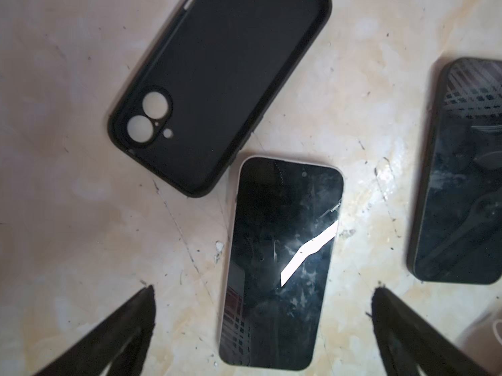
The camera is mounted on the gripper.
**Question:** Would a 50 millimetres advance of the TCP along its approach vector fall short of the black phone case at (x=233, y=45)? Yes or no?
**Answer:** Yes

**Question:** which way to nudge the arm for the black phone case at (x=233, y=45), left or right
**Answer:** Left

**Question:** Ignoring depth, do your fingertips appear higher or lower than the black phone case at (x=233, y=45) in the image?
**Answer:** Lower

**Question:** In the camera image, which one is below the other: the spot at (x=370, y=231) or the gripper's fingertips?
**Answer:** The gripper's fingertips

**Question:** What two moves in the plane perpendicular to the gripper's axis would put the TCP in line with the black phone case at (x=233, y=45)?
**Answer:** Left 17 millimetres, up 91 millimetres

